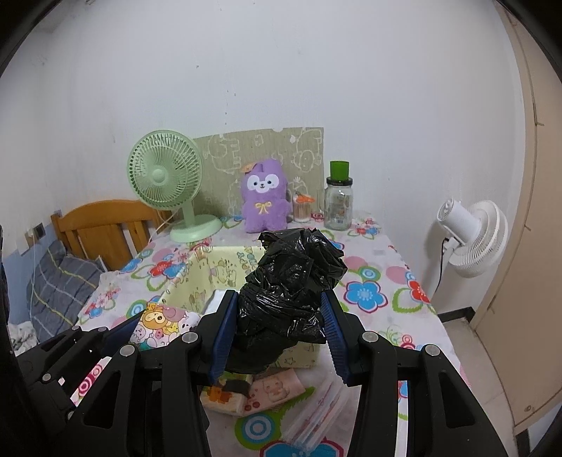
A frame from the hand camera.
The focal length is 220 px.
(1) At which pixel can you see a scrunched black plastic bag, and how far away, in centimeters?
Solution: (292,278), 11 cm
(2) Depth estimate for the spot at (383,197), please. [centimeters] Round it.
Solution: 68 cm.
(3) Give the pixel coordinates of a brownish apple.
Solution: No brownish apple in view.
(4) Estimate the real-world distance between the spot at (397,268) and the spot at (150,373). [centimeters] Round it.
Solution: 47 cm.
